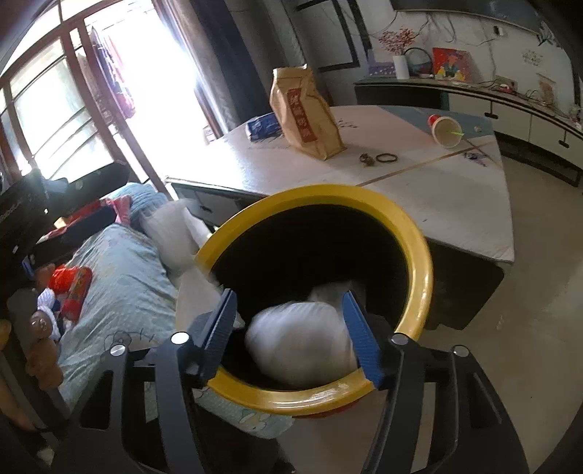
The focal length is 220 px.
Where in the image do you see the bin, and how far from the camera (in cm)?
[418,270], 16.5 cm

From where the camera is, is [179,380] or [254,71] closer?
[179,380]

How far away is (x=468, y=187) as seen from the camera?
12.40 inches

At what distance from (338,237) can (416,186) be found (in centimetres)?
20.2

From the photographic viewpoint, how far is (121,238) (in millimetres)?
366

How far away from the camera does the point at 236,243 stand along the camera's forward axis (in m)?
0.31

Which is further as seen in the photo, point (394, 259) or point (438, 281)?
point (438, 281)

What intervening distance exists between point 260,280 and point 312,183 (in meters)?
0.25

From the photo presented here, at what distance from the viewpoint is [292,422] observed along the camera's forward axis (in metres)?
0.28

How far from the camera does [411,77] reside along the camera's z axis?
1162 millimetres

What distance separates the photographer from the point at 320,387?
0.13 m

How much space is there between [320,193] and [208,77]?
1683 millimetres

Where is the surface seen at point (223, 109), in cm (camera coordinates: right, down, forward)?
(-52.3, -102.2, 149.2)

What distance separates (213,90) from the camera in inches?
53.94

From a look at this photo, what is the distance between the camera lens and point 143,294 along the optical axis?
240 millimetres

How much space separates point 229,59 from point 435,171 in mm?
1773

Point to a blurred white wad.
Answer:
(302,343)

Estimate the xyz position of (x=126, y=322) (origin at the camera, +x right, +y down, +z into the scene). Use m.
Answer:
(-0.164, 0.083, 0.169)

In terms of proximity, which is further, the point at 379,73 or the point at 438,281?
the point at 379,73
